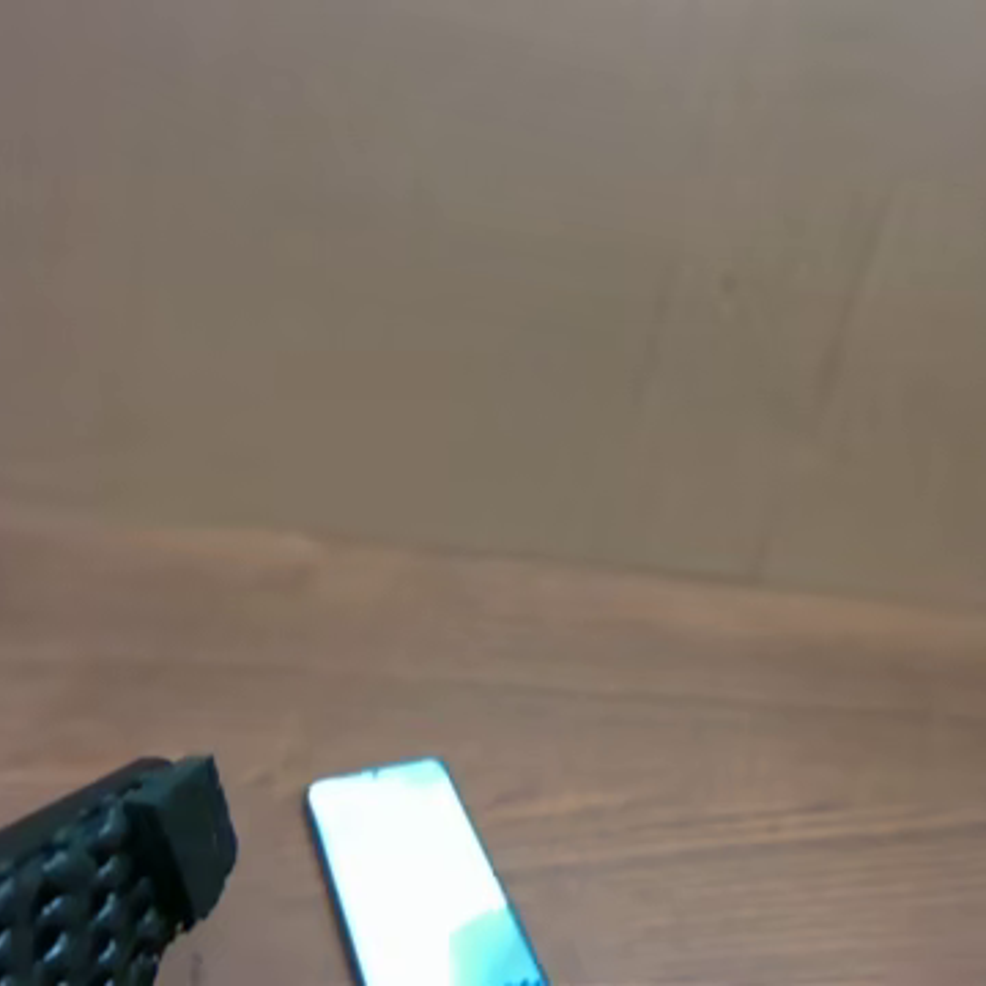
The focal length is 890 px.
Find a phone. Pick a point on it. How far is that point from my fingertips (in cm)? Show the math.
Where the fingertips would meet: pixel (617, 809), depth ≈ 9.5 cm
Phone: pixel (434, 929), depth ≈ 39.9 cm
Forward = object depth - fingertip depth = 39.9 - 9.5 = 30.4 cm
Right of the fingertips ≈ -8.6 cm
Down from the fingertips ≈ 16.3 cm
Distance = sqrt(forward^2 + right^2 + down^2) = sqrt(30.4^2 + (-8.6)^2 + 16.3^2) = 35.6 cm
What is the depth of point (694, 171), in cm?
61.9
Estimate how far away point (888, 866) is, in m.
0.51
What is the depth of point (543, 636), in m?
0.63
